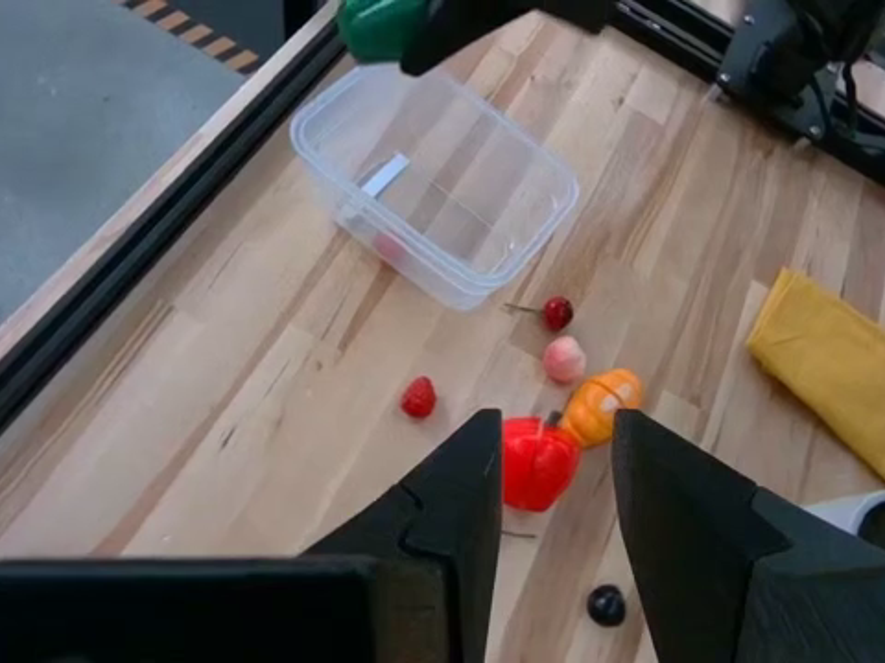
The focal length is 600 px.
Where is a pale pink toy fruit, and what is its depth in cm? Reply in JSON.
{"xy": [565, 360], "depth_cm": 42.9}
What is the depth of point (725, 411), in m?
0.474
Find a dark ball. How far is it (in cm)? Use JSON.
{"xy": [605, 601], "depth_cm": 37.7}
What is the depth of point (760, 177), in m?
0.588
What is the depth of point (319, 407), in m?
0.391
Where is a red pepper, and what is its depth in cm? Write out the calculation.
Pixel: (539, 459)
Edge pixels: (540, 418), (540, 511)
Size in the image = 511 - 418 = 93 px
Physical size ≈ 5.8 cm
Depth = focal length × physical size / size in the image = 600 × 5.8 / 93 = 37.4 cm
